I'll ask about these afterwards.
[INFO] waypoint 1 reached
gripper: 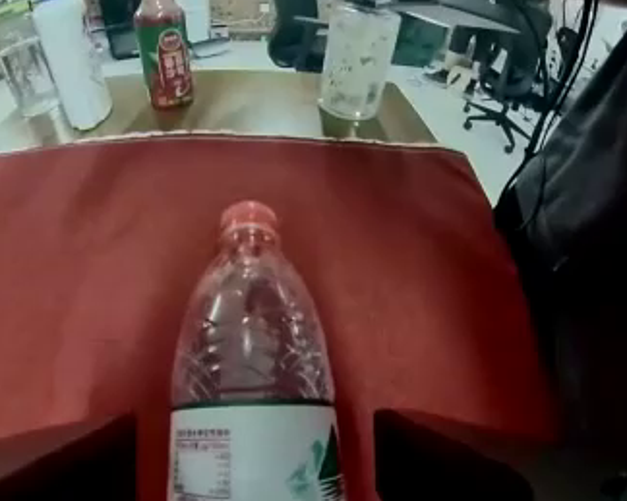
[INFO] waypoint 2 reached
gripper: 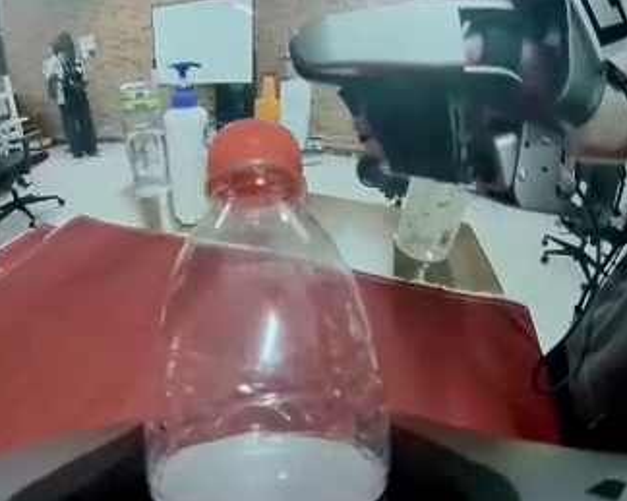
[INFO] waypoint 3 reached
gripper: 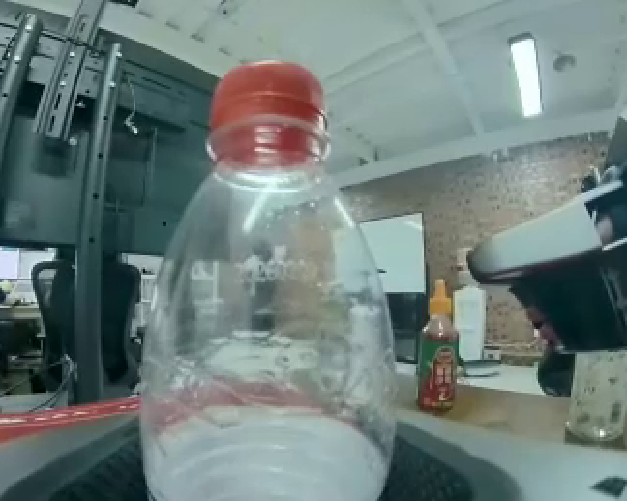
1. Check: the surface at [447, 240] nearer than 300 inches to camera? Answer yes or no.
Yes
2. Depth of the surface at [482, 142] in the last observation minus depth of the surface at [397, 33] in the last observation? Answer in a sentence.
The range offset of the surface at [482, 142] in the last observation beyond the surface at [397, 33] in the last observation is 54 inches.
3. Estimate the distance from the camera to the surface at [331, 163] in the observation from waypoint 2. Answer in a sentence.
As far as I can tell, the surface at [331, 163] in the observation from waypoint 2 is 138 inches from the camera.
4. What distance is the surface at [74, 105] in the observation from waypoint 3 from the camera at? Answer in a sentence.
From the lens, the surface at [74, 105] in the observation from waypoint 3 is about 20 inches away.
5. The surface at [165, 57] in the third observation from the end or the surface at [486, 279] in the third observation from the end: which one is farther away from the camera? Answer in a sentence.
Of the surface at [165, 57] in the third observation from the end and the surface at [486, 279] in the third observation from the end, the camera is farther from the surface at [165, 57] in the third observation from the end.
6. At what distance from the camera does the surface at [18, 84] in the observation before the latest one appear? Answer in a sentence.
The surface at [18, 84] in the observation before the latest one appears at a camera distance of 115 inches.
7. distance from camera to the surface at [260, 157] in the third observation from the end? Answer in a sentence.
The distance between the camera and the surface at [260, 157] in the third observation from the end comes out to 10 inches.
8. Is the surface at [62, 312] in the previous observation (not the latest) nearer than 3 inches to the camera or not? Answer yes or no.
No
